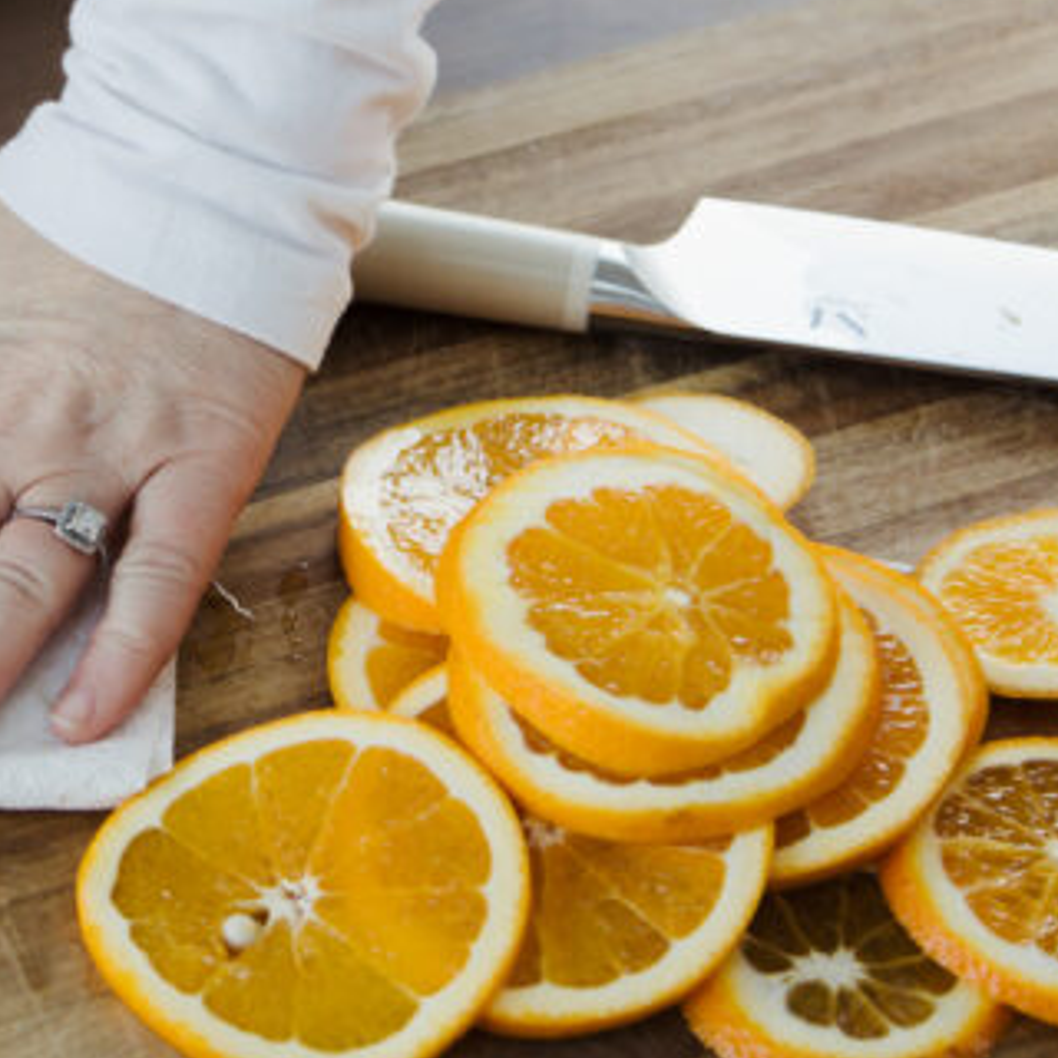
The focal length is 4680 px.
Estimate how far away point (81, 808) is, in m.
0.834
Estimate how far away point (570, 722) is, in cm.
80.2
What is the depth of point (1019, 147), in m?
0.976
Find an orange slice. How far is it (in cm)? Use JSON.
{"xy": [309, 900], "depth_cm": 80.7}
